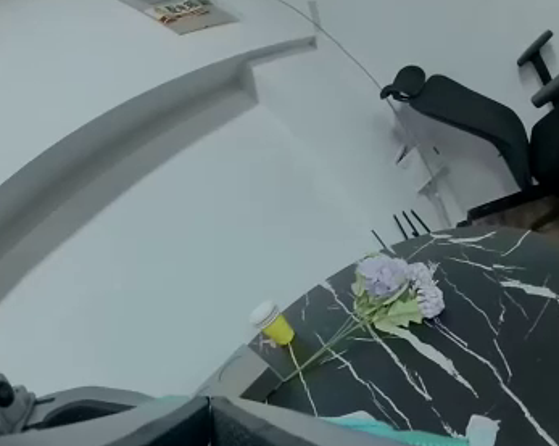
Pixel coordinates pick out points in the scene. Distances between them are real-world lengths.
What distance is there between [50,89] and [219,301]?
0.812 metres

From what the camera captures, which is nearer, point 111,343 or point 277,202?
point 111,343

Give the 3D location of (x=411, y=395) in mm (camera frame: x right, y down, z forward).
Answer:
(171, 190, 240)

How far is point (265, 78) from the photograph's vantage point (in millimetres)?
1013

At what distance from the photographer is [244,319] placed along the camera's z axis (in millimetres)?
683

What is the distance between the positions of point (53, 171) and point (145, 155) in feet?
0.955

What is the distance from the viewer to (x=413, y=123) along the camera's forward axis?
1.381m

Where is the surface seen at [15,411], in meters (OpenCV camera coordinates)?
(-0.154, 0.106, 0.060)

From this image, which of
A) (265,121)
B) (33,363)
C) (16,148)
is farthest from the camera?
(265,121)

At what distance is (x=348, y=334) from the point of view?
426mm

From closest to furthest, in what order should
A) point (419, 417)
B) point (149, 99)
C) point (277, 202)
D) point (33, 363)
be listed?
point (419, 417), point (33, 363), point (149, 99), point (277, 202)

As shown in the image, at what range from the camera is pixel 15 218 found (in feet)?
1.431

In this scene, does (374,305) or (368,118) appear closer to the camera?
(374,305)

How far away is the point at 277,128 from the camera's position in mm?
1083

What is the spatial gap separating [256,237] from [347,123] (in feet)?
2.505

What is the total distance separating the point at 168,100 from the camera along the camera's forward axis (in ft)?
2.535

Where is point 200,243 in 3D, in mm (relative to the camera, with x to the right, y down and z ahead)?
(-234, 58, 703)

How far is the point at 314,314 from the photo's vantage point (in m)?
0.566

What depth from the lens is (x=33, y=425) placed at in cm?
6.2

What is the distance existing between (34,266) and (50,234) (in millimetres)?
102

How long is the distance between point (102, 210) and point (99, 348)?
0.396 m

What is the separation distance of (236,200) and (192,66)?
48.6 centimetres

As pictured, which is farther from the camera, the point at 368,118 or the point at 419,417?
the point at 368,118
